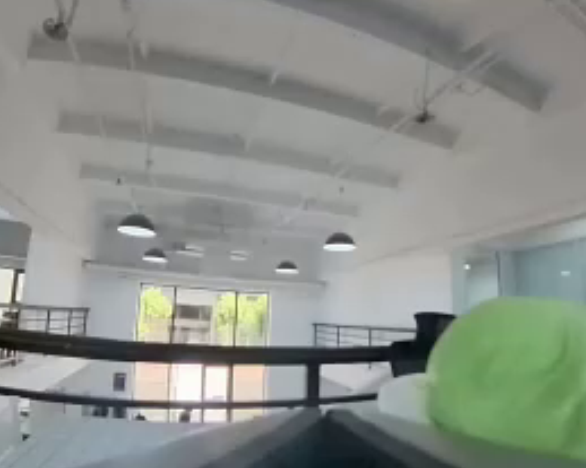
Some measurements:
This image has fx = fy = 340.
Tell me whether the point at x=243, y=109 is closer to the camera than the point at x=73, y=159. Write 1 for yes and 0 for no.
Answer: 1
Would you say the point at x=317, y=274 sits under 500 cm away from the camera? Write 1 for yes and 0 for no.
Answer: 0
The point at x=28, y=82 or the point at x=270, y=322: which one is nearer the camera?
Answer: point at x=28, y=82
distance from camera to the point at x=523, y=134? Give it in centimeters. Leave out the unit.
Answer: 362
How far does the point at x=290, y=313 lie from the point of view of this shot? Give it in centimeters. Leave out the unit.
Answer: 648
